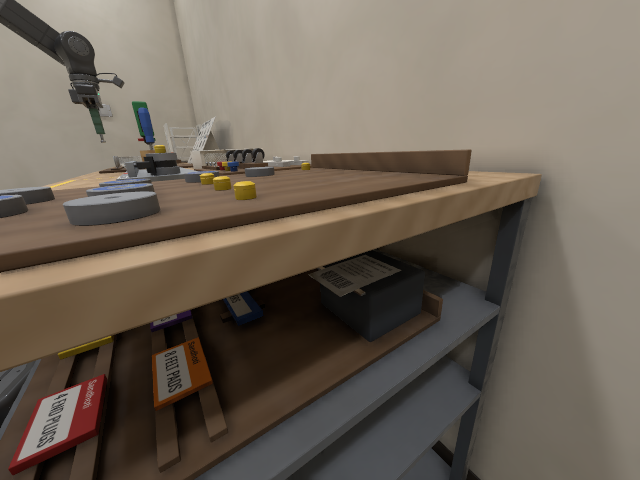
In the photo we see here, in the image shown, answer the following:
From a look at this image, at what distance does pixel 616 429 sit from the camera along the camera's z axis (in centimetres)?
36.6

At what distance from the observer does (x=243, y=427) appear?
0.796ft

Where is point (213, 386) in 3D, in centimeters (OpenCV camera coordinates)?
(-11.7, 16.1, 27.8)

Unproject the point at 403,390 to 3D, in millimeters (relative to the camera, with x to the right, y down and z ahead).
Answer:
(162, 292, 492)

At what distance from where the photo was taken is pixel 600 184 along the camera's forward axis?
1.071 ft

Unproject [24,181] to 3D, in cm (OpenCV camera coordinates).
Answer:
(-214.6, -42.5, 184.0)

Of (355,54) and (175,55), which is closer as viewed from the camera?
(355,54)

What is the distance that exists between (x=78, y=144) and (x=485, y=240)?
2.72 m

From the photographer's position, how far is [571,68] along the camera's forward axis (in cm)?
32.5

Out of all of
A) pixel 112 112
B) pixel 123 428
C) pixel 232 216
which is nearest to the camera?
pixel 232 216

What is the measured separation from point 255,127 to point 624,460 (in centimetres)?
142.3

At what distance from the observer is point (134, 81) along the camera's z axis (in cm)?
203.1

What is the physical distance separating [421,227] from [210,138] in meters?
1.69

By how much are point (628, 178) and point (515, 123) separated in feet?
0.49

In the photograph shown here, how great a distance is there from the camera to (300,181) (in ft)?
1.07

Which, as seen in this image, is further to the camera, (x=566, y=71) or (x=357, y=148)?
(x=357, y=148)

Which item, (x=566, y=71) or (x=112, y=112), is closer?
(x=566, y=71)

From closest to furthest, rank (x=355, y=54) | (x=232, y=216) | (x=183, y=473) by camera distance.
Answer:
(x=232, y=216) → (x=183, y=473) → (x=355, y=54)

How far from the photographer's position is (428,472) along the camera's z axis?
0.62m

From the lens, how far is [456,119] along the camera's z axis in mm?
454

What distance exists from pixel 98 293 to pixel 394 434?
480mm

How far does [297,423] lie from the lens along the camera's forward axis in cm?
25.3

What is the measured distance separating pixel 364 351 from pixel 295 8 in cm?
95.9
